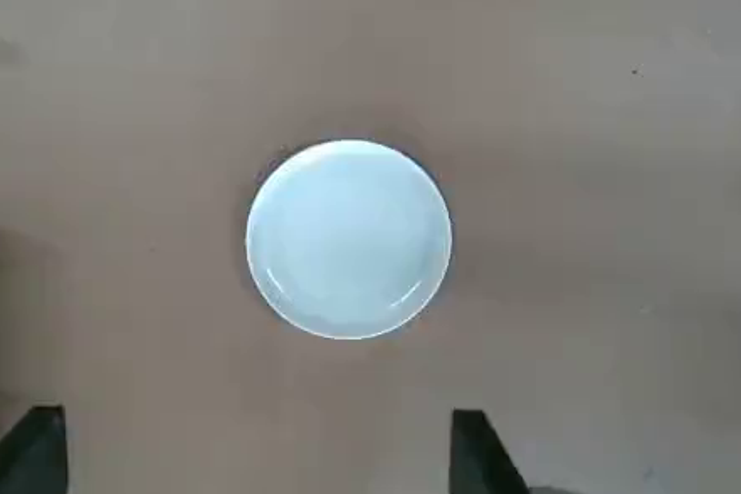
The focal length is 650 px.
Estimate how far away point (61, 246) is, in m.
0.610
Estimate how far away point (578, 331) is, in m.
0.623
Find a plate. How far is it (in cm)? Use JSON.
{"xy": [348, 227], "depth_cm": 59.5}
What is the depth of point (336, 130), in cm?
58.8
